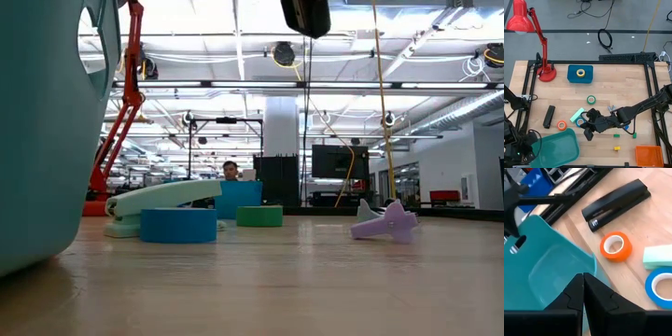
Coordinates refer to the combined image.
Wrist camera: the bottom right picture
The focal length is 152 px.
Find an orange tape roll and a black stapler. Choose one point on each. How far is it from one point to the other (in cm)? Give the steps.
Orange tape roll: pixel (616, 246), depth ≈ 33.4 cm
Black stapler: pixel (616, 198), depth ≈ 32.7 cm
Gap across the image ≈ 10.3 cm
Depth gap = 33.4 − 32.7 = 0.7 cm
Distance = √(gap across the image² + depth gap²) = √(10.3² + 0.7²) = 10.3 cm
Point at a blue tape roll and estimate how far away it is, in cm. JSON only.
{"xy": [668, 286], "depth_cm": 24.2}
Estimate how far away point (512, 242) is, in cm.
37.6
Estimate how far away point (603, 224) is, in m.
0.375
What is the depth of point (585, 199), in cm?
46.9
